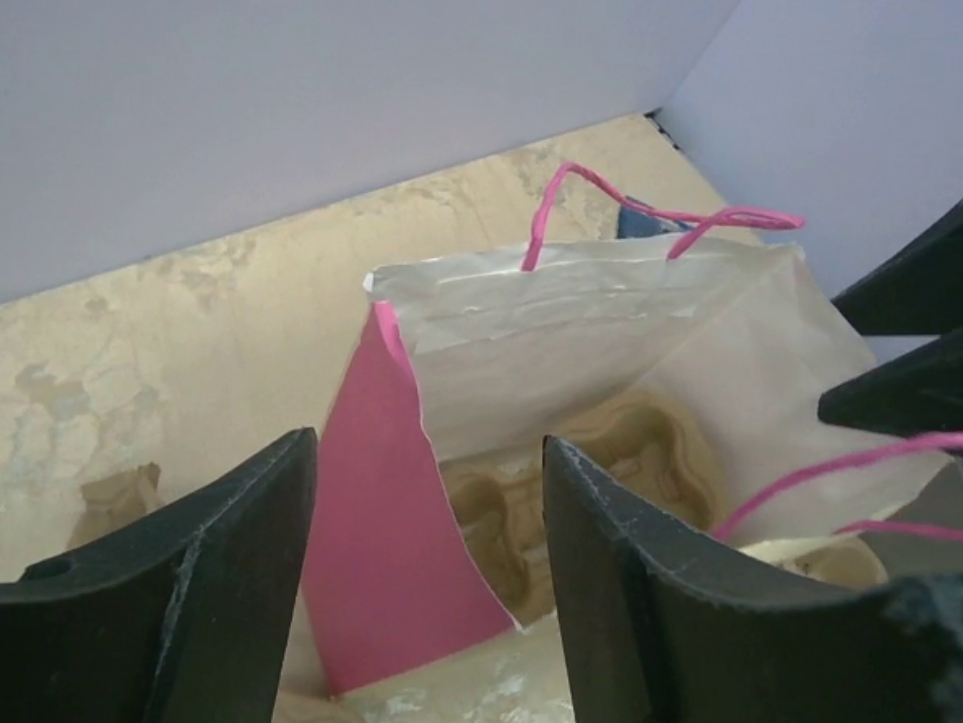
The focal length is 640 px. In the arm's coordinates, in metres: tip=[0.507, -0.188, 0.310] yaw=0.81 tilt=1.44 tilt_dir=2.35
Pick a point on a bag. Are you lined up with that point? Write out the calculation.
Bag: pixel (486, 348)
Spot straight below the gripper: (307, 635)
Gap right in the image ≈ 0.045 m
Gap up in the image ≈ 0.087 m
Image right, in the arm's axes = (cos(yaw), sin(yaw)) = (cos(0.81), sin(0.81)) = (0.689, 0.724)
Image up, in the arm's axes = (-sin(yaw), cos(yaw)) = (-0.724, 0.689)
Move = gap right · image right + gap up · image up = 0.045 · (0.689, 0.724) + 0.087 · (-0.724, 0.689) = (-0.032, 0.093) m
New position = tip + move = (0.507, -0.188) + (-0.032, 0.093) = (0.475, -0.095) m
Distance to move = √((-0.032)² + 0.093²) = 0.098 m
Lined up (within 0.02 m)? 0.098 ≥ 0.02, so no
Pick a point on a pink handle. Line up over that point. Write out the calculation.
Pink handle: pixel (923, 442)
Spot straight below the gripper: (307, 635)
Gap right in the image ≈ 0.197 m
Gap up in the image ≈ 0.037 m
Image right, in the arm's axes = (cos(yaw), sin(yaw)) = (cos(0.81), sin(0.81)) = (0.689, 0.724)
Image up, in the arm's axes = (-sin(yaw), cos(yaw)) = (-0.724, 0.689)
Move = gap right · image right + gap up · image up = 0.197 · (0.689, 0.724) + 0.037 · (-0.724, 0.689) = (0.109, 0.168) m
New position = tip + move = (0.507, -0.188) + (0.109, 0.168) = (0.616, -0.020) m
Distance to move = √(0.109² + 0.168²) = 0.200 m
Lined up already (within 0.02 m)? 0.200 ≥ 0.02, so no
